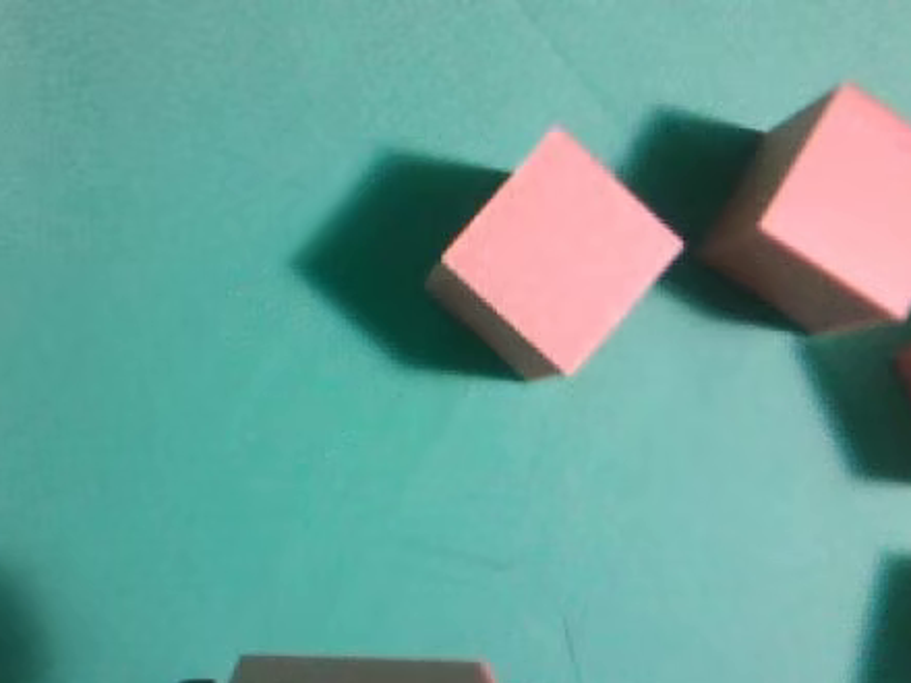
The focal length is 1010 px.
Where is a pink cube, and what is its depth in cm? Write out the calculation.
Location: (562, 249)
Endpoints: (486, 204), (620, 321)
Size in the image = sqrt((620 - 486)^2 + (321 - 204)^2) = 178 px
Actual size ≈ 3.0 cm
Depth = focal length * actual size / size in the image = 1010 * 3.0 / 178 = 17.0 cm
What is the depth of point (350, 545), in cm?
20.0
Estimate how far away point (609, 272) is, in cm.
17.3
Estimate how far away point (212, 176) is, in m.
0.199
